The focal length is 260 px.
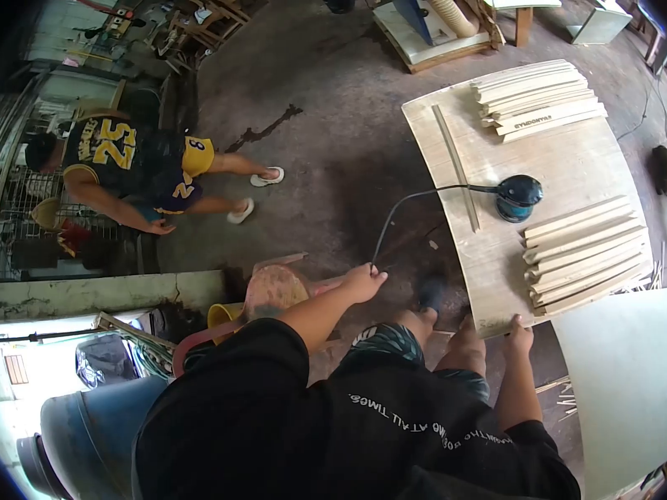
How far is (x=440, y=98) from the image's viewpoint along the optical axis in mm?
644

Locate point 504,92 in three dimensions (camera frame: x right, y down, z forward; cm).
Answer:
(46.0, -43.5, 48.2)

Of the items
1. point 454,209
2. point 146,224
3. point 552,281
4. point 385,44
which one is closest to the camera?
point 552,281

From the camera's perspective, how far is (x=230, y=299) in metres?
1.715

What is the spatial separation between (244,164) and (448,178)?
1.107 metres

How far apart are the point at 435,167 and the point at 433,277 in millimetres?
661

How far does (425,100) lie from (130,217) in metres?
1.308

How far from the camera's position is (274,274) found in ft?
3.600

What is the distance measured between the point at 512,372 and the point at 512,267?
271 millimetres

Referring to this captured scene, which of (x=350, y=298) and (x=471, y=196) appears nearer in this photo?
(x=350, y=298)

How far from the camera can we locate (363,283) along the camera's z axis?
59.6cm

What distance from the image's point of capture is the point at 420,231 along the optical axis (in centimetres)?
122.0

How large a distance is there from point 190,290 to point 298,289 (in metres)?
1.096

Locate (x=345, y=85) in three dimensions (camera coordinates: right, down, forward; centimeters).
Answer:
(7.1, -105.0, 139.7)

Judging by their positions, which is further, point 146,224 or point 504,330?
point 146,224

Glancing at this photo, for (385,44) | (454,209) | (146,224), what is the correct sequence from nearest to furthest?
(454,209), (146,224), (385,44)

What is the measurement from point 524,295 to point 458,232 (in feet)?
0.834

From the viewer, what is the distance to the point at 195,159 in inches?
44.77

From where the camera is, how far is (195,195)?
4.211 ft

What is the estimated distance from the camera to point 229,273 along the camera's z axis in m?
1.910

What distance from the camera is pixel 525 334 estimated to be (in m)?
0.481

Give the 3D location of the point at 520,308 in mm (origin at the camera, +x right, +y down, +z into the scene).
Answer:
(496, 151, 535)
